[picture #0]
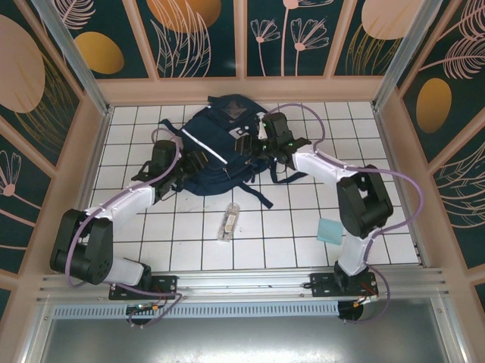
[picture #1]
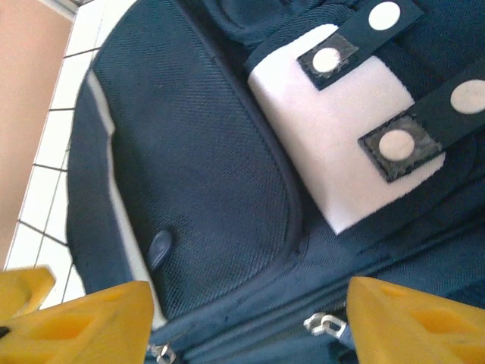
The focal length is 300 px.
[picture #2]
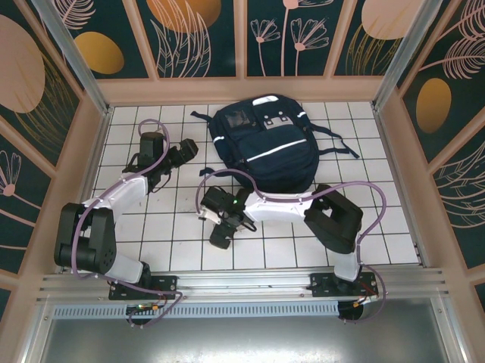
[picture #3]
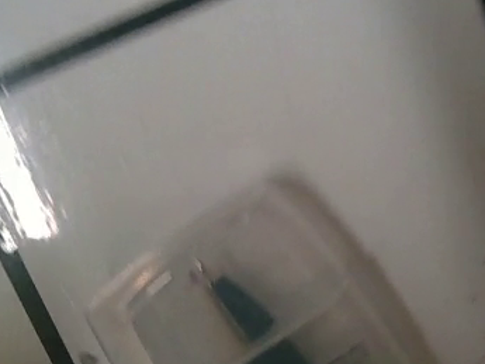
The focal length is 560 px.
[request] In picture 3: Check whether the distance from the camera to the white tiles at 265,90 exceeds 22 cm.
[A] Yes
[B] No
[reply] [B] No
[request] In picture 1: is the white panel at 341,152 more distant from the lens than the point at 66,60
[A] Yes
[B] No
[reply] [B] No
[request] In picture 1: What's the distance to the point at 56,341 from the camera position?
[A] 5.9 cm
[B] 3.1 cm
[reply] [A] 5.9 cm
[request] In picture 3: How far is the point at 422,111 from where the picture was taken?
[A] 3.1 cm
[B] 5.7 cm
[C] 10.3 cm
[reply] [C] 10.3 cm
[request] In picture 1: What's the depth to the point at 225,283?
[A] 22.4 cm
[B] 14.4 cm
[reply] [B] 14.4 cm
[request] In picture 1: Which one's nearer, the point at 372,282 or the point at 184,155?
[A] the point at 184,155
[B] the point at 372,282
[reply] [B] the point at 372,282
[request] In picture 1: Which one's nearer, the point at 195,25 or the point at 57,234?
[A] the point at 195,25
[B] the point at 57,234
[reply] [A] the point at 195,25
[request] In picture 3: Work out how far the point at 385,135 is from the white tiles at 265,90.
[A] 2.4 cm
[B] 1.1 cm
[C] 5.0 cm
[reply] [A] 2.4 cm
